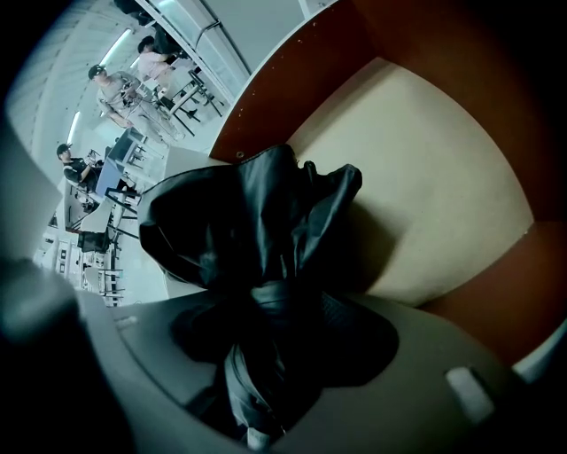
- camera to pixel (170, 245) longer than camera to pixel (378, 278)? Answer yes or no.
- No.
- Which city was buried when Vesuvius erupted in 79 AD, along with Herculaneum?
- Pompeii was buried in that eruption.
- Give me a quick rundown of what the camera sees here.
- A fisheye view shows bunched black, shiny material in the middle, next to a brown-walled box with a beige base. In the upper left background there's a bright room with people, tables and chairs. The edges of the view are dark.
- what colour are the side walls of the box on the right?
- Reddish brown
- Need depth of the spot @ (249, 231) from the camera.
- It's roughly 8.4 centimeters from the lens.
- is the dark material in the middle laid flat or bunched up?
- It's bunched up, with the top flaring out above a narrow gathered section.
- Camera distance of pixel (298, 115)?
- Depth: 16.2 centimeters.
